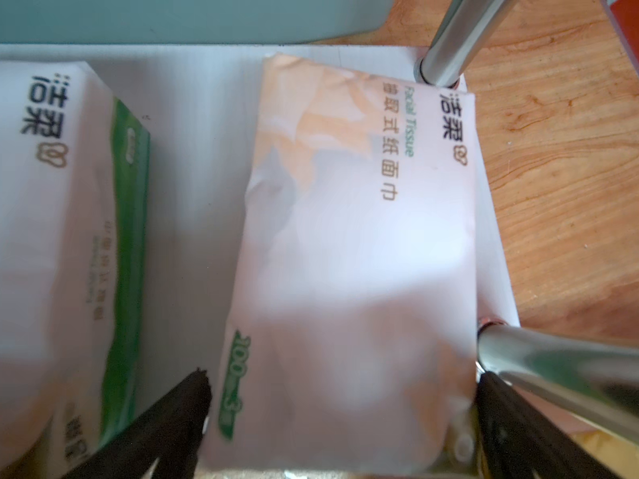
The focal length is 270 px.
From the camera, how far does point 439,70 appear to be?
6.12 inches

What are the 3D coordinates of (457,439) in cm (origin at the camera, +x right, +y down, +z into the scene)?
(4.2, 5.6, 7.9)

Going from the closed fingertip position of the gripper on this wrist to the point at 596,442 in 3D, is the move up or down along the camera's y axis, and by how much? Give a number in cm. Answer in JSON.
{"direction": "down", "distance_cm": 4.9}

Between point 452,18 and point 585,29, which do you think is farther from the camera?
point 585,29

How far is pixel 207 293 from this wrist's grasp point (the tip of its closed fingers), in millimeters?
75

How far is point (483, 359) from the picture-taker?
135 mm

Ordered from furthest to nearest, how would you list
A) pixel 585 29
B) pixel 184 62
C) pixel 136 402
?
pixel 585 29, pixel 184 62, pixel 136 402

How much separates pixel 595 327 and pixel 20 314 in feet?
1.14

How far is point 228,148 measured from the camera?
148mm

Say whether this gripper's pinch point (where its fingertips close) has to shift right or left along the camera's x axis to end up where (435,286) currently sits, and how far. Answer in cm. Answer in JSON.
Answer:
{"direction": "right", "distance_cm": 3.2}

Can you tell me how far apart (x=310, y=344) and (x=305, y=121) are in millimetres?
70

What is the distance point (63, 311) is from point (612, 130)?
0.43 m

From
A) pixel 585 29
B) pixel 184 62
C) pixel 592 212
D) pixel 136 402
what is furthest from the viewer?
pixel 585 29

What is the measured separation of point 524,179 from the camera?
232mm

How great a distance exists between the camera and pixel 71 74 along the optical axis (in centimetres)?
9.6

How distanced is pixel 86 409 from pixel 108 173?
0.254 ft

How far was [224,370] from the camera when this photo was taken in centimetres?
8.2

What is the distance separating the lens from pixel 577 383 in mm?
90

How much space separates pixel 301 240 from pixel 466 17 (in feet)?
0.45

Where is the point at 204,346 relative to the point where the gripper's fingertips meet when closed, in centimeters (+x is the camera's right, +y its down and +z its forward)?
(-5.9, -0.2, 3.2)

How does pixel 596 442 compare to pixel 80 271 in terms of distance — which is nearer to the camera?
pixel 80 271

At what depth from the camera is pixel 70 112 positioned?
9.5 centimetres

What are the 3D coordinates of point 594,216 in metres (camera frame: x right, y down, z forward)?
(0.256, -0.020, 0.231)

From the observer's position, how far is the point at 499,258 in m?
0.15

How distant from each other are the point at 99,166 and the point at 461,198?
0.13 meters

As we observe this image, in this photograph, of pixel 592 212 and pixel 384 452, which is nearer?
pixel 384 452

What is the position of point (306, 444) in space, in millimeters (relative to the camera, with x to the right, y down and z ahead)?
(-3, 54, 77)
